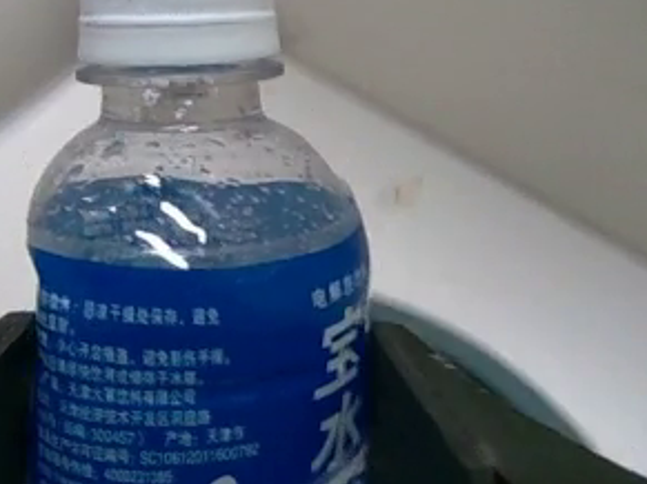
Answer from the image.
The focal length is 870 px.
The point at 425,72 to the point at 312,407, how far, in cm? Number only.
47.6
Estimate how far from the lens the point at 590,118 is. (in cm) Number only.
50.4
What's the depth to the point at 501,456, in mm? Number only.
89
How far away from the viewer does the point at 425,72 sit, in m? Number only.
0.570
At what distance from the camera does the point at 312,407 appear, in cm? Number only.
11.8
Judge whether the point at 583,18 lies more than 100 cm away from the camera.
No
